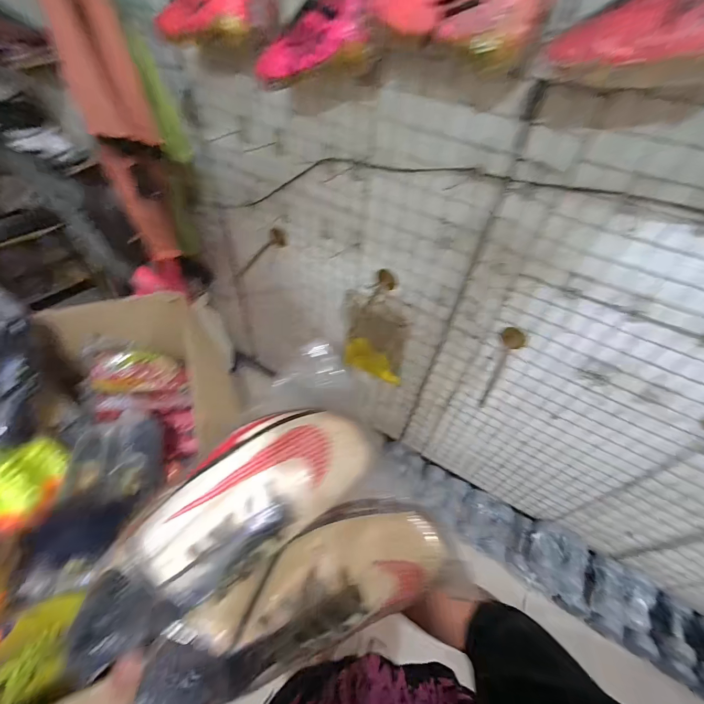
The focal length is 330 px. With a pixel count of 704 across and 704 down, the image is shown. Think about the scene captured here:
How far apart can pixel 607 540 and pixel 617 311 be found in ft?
3.25

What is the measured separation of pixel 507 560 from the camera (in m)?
1.36

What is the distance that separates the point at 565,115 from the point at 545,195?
0.462 feet

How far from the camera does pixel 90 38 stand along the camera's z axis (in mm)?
722

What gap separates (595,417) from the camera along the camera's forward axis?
38.27 inches

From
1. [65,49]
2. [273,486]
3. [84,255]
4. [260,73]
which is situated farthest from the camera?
[84,255]

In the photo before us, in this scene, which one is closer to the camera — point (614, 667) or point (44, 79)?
point (44, 79)

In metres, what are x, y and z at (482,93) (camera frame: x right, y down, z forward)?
(0.244, -0.485, 0.616)

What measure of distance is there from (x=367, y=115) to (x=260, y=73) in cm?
24.1

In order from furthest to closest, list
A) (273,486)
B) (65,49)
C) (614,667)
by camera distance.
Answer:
1. (614,667)
2. (65,49)
3. (273,486)

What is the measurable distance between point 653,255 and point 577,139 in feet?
0.91

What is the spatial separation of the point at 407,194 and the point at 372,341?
0.48m

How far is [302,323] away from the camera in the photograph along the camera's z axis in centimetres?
146.0

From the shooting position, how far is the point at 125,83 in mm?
791

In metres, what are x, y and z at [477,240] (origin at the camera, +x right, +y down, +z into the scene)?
(0.303, -0.270, 0.796)

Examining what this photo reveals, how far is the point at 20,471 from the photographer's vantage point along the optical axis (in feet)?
1.97

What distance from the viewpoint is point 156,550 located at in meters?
0.22

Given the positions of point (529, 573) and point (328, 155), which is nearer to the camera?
point (328, 155)

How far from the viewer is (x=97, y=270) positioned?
213.2 centimetres

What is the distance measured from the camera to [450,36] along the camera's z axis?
45.4 cm

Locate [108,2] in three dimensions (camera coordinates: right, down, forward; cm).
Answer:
(-53.8, -77.2, 72.5)

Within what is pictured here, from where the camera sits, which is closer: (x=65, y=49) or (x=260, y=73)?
(x=260, y=73)

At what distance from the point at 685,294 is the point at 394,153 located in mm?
681
